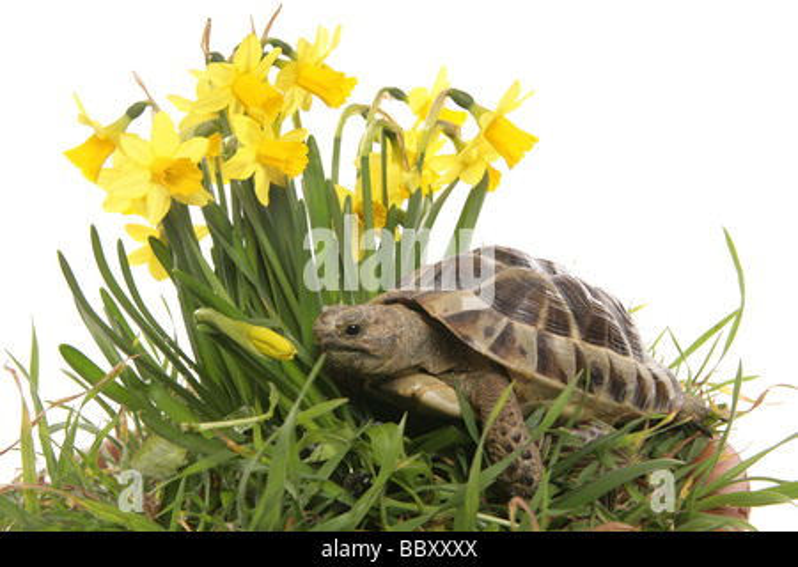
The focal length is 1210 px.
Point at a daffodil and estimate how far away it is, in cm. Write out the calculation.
Location: (234, 87)
Edge pixels: (183, 110), (281, 52)
Apparent span = sqrt((281 - 183)^2 + (110 - 52)^2) = 114 px
Physical span ≈ 4.9 cm
Depth = focal length * physical span / apparent span = 1210 * 4.9 / 114 = 52.0 cm
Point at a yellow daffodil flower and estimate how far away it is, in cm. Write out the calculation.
Location: (155, 172)
Edge pixels: (103, 204), (208, 142)
Apparent span = sqrt((208 - 103)^2 + (204 - 142)^2) = 122 px
Physical span ≈ 5.1 cm
Depth = focal length * physical span / apparent span = 1210 * 5.1 / 122 = 50.6 cm
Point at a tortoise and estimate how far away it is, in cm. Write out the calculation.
Location: (502, 349)
Edge pixels: (318, 321), (701, 403)
Apparent span = sqrt((701 - 318)^2 + (403 - 321)^2) = 392 px
Physical span ≈ 17.4 cm
Depth = focal length * physical span / apparent span = 1210 * 17.4 / 392 = 53.7 cm
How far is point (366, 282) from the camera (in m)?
0.58
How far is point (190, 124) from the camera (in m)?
0.54
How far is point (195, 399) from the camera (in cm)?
54.2
